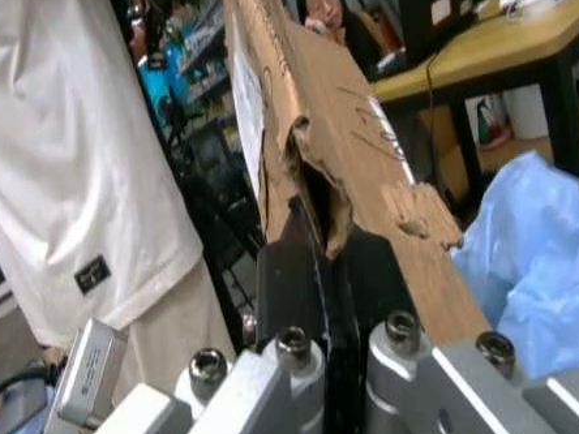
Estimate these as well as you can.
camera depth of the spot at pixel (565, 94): 0.98 m
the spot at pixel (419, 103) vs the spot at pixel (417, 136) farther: The spot at pixel (417, 136)
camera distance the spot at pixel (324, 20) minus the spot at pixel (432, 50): 0.33 m
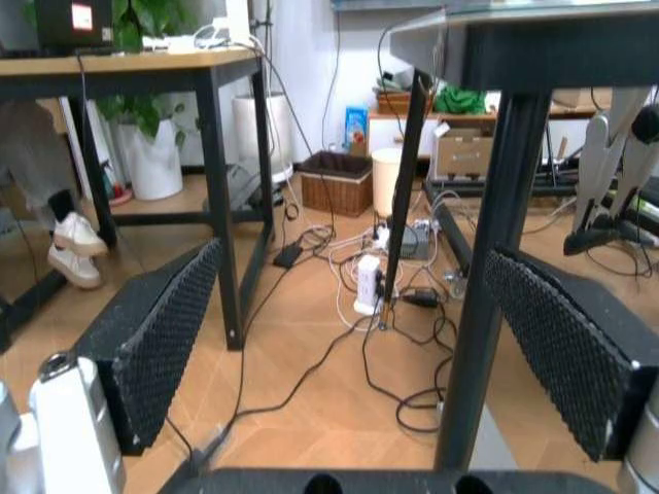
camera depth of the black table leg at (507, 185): 0.34 m
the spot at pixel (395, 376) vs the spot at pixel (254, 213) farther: The spot at pixel (254, 213)
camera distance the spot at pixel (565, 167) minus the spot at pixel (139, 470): 1.29 m
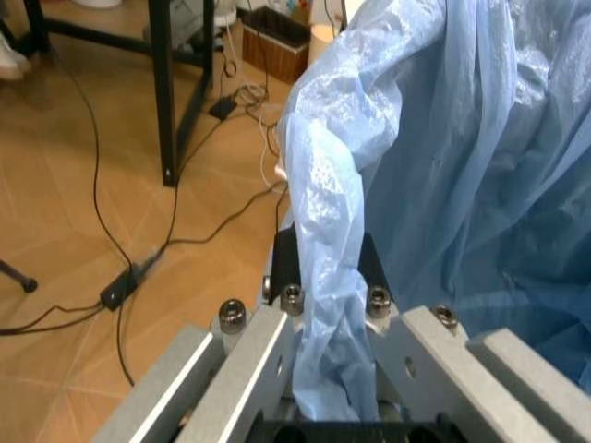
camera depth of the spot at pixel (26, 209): 1.05 m
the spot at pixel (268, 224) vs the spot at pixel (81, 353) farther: The spot at pixel (268, 224)
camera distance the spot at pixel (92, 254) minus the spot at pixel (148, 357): 0.15 m
